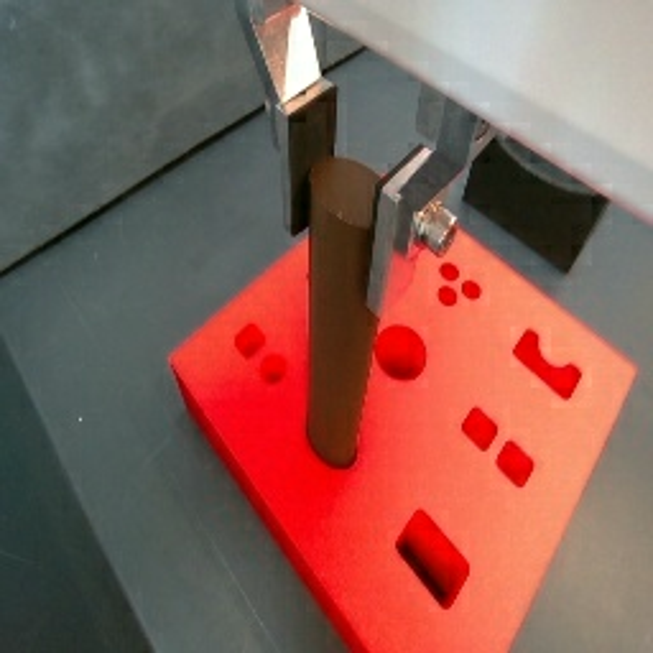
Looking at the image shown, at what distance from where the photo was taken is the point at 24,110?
0.37 metres

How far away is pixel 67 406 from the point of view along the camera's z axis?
307 millimetres

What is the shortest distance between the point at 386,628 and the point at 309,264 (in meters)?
0.14

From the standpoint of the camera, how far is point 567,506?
0.23 m

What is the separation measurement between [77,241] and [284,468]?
29.8cm

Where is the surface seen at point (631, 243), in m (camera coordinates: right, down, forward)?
(0.317, -0.065, 0.402)

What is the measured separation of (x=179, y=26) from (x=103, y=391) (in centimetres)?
31.9

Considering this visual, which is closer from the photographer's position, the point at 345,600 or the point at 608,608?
the point at 345,600

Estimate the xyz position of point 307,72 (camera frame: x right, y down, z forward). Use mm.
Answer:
(-4, -62, 128)

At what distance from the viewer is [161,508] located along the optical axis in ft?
0.89

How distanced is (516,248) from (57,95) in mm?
464

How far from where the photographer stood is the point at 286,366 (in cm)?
27.0

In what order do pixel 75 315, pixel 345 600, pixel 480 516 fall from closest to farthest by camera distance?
pixel 345 600, pixel 480 516, pixel 75 315

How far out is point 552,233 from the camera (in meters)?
0.37

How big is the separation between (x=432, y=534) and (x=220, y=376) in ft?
0.49

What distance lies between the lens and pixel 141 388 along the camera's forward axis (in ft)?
1.03

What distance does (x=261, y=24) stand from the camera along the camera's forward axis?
4.52 inches

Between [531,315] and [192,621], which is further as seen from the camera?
[531,315]

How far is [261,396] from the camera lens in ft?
0.85

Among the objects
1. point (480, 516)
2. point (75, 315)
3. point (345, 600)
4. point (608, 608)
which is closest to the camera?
point (345, 600)

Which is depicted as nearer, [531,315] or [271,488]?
[271,488]

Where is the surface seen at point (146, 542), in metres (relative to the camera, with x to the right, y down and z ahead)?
(-0.113, 0.105, 0.261)

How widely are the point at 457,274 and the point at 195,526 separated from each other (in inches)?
9.35
